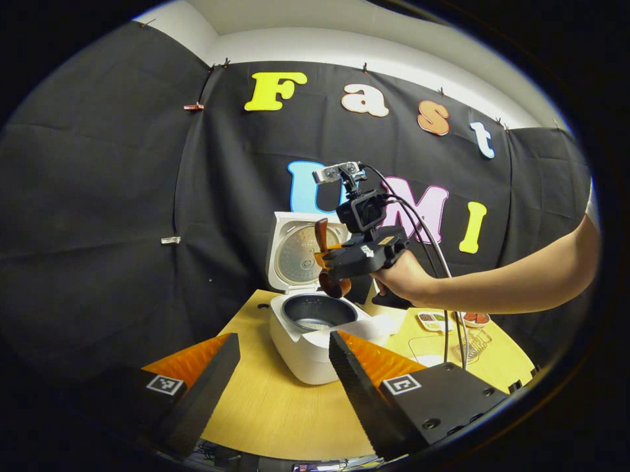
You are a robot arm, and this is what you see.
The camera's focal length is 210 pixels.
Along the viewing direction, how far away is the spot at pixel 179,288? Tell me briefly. Roughly 82.7 cm from the viewpoint.
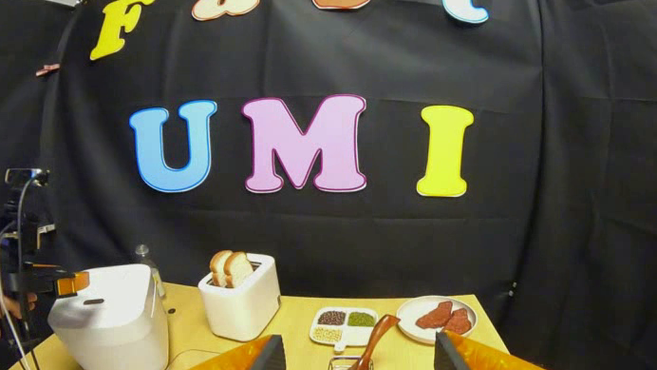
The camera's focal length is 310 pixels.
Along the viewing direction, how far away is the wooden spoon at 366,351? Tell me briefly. Roughly 43.2 cm from the viewpoint.
